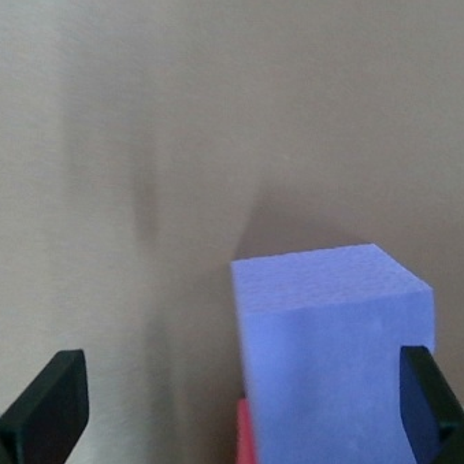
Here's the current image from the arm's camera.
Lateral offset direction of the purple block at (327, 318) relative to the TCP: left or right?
Right.
